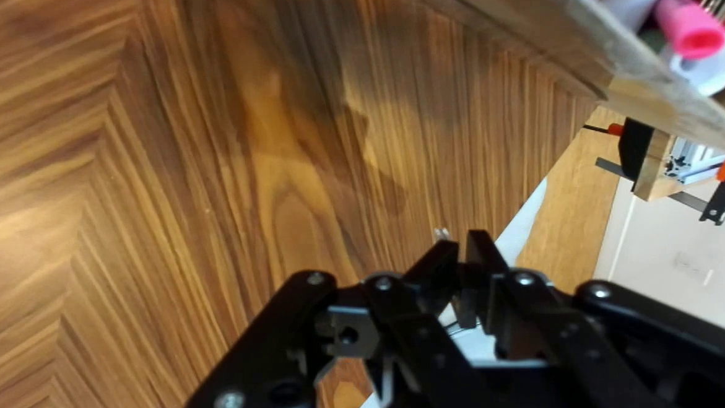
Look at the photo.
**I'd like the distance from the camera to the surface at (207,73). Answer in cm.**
16.6cm.

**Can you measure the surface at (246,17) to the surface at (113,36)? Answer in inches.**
1.7in.

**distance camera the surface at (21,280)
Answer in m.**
0.177m.

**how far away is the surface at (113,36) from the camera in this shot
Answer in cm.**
15.1cm.

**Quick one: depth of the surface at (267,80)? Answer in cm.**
17.5cm.

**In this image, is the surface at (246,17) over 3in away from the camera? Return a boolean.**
True

